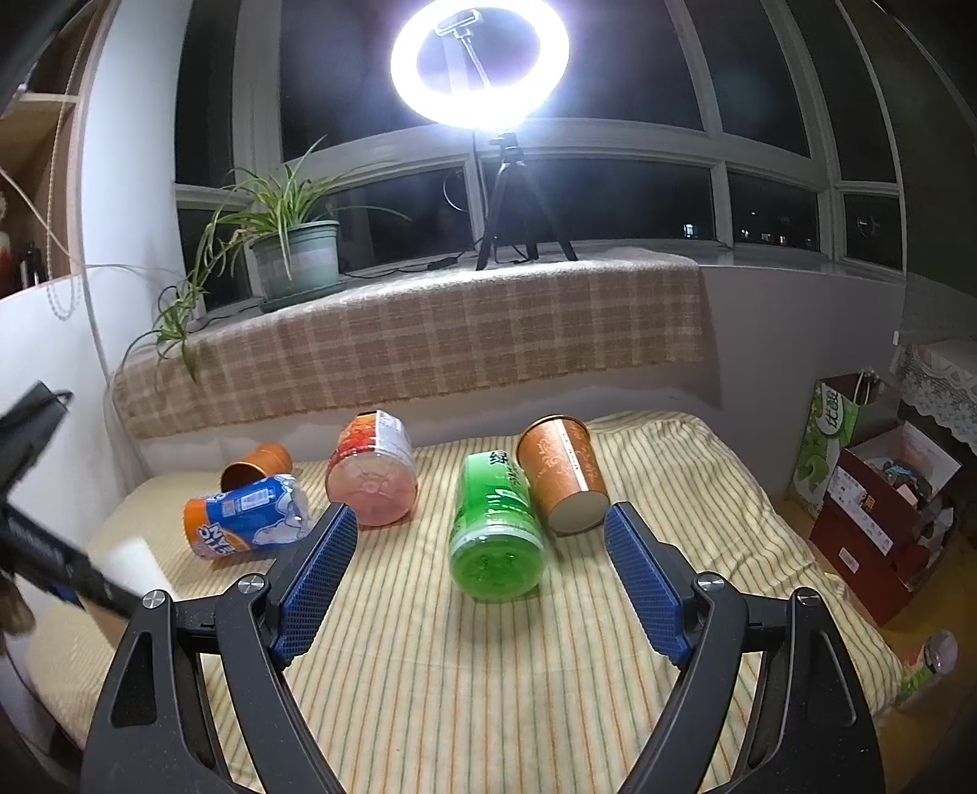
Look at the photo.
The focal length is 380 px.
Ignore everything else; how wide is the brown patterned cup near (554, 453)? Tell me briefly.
roughly 5.6 centimetres
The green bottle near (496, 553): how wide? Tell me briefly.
Somewhere near 5.7 centimetres.
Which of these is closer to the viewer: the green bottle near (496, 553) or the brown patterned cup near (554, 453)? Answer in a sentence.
That would be the green bottle.
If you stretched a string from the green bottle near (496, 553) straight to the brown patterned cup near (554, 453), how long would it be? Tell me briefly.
Around 10.3 centimetres, point to point.
